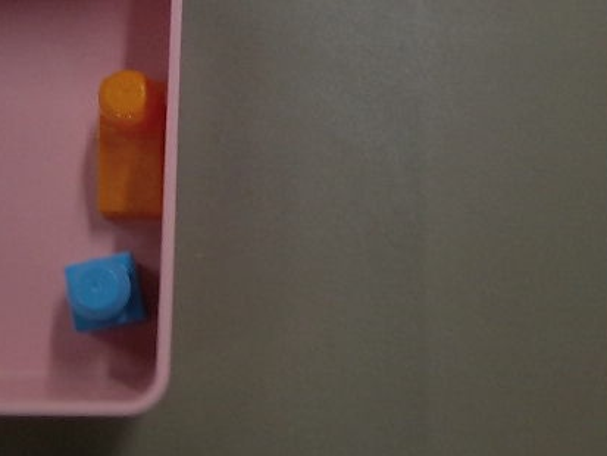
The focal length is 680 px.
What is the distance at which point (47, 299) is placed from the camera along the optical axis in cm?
33.5

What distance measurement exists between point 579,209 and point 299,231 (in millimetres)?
155

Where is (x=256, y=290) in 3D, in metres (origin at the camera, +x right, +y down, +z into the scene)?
(-0.024, 0.032, 0.351)

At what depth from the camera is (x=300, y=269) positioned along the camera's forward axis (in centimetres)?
35.6

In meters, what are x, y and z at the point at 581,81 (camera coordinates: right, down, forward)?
(0.158, -0.084, 0.398)

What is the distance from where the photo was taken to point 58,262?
0.34 meters

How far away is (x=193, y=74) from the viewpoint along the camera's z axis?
1.211ft

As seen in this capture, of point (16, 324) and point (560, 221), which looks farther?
point (560, 221)

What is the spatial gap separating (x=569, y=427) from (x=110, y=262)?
0.802 ft

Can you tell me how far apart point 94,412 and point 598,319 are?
0.875 feet

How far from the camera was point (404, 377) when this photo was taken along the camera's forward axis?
1.156 feet

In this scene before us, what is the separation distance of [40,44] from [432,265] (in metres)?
0.24

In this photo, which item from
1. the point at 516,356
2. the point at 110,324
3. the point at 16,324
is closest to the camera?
the point at 110,324

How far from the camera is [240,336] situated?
345mm

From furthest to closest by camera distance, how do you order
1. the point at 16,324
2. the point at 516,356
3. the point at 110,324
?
the point at 516,356
the point at 16,324
the point at 110,324

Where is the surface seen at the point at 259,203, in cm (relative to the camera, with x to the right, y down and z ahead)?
(-2.4, -1.3, 36.0)

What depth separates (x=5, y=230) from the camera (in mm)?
338

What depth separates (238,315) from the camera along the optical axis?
347mm

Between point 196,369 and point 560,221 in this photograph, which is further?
point 560,221

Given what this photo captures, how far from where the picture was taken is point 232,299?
348 mm

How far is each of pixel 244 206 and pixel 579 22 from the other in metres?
0.23

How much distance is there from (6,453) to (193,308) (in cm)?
11.2

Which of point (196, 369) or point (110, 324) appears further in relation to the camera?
point (196, 369)
